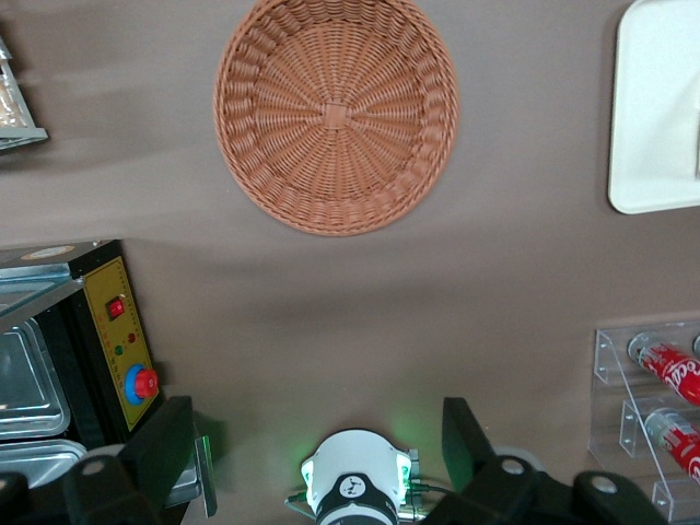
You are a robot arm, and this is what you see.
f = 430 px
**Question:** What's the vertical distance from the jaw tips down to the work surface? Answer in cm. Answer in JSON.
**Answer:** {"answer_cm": 45.3}

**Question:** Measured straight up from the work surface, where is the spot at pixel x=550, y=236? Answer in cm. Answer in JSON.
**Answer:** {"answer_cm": 0.0}

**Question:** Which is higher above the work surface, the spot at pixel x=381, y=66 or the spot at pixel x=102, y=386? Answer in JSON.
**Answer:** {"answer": "spot at pixel x=102, y=386"}

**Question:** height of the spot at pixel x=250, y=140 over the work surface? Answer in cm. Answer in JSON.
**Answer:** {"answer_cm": 1.9}

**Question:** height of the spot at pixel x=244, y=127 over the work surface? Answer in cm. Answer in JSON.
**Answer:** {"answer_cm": 2.1}

